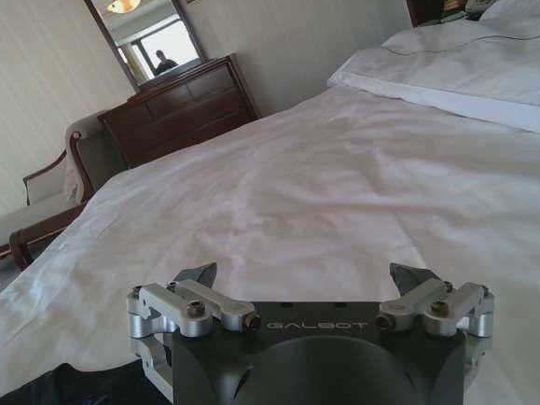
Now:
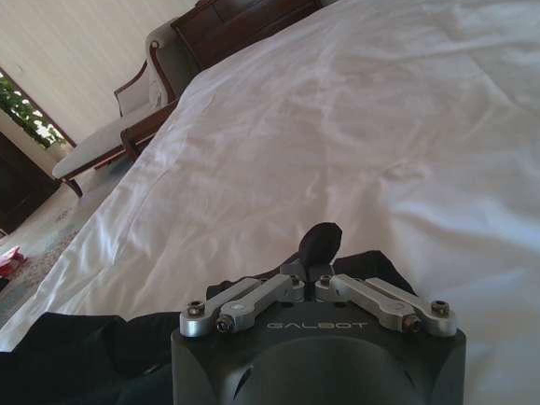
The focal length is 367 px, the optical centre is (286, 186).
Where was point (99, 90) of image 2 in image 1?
[5, 175]
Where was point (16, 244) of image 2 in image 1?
out of view
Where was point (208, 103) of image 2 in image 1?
[112, 219]
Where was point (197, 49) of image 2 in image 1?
[124, 143]
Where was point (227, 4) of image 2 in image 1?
[160, 102]
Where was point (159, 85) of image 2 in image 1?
[77, 177]
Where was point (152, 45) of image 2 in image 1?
[73, 135]
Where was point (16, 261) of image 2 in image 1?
out of view
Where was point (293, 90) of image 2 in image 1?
[205, 223]
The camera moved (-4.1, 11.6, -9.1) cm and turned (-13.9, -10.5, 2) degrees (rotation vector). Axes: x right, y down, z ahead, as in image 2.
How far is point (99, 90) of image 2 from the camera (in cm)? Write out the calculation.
Match in image 1: (5, 175)
Lens distortion: small
With the camera's turn undone = (5, 175) rotated by (13.9, 10.5, -2) degrees = (91, 98)
Shift in x = 91 - 99 = -8 px, too small to triangulate
Depth by eye ~ 390.6 cm
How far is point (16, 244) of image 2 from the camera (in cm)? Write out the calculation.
Match in image 1: out of view, so can't triangulate
Depth by eye ~ 366.9 cm
